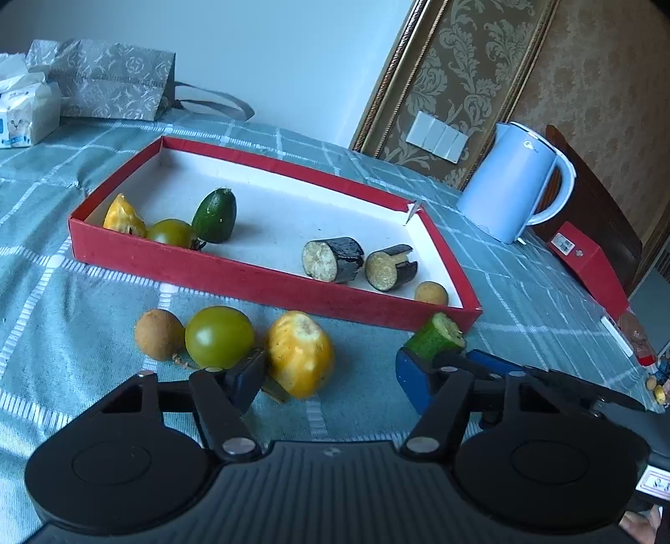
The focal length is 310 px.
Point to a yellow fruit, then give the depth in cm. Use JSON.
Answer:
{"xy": [300, 354], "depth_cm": 13.6}

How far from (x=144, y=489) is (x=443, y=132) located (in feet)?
2.830

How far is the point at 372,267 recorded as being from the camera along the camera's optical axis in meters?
0.260

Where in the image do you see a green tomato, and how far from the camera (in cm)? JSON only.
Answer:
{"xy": [220, 335], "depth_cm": 13.3}

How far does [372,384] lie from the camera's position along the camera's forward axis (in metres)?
0.185

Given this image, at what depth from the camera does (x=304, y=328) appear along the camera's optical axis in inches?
5.63

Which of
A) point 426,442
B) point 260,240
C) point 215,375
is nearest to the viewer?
point 426,442

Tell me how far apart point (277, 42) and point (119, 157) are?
50.5 centimetres

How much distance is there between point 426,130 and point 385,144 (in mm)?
118

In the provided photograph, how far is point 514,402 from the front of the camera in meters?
0.072

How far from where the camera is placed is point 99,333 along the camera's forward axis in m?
0.136

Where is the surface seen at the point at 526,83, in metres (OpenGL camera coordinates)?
(0.564, 0.566, -0.642)

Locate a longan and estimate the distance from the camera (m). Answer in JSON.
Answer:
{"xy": [431, 293], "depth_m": 0.246}

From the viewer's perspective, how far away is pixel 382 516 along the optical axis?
0.041 metres

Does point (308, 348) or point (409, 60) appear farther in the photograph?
point (409, 60)

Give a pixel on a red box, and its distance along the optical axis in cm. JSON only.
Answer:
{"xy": [591, 264], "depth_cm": 57.3}

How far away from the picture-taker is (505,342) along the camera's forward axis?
280 millimetres

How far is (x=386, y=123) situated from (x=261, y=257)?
1.956 feet

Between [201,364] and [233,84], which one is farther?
[233,84]

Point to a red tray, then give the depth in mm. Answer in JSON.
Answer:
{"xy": [176, 268], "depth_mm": 173}

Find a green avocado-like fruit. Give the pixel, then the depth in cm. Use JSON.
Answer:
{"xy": [215, 216], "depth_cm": 21.1}

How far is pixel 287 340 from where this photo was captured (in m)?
0.139

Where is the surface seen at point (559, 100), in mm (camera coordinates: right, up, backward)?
(792, 620, -736)
